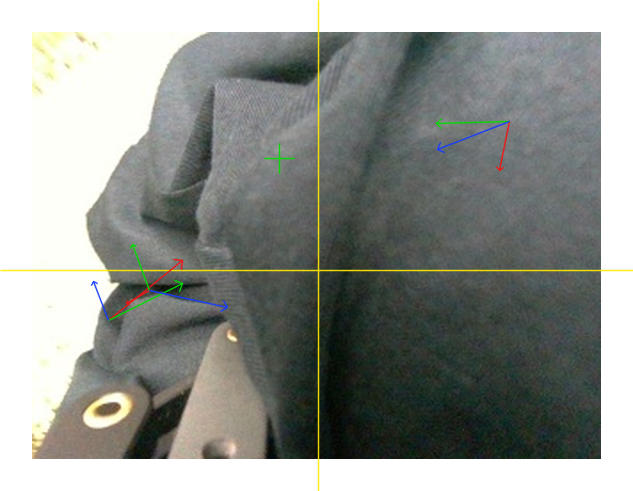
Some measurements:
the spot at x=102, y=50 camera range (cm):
24
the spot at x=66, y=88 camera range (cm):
23
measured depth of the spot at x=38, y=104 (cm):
22
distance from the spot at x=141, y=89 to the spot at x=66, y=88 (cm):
5
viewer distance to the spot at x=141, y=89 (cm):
22
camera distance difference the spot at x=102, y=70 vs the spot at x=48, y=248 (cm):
4
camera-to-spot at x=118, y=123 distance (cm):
22
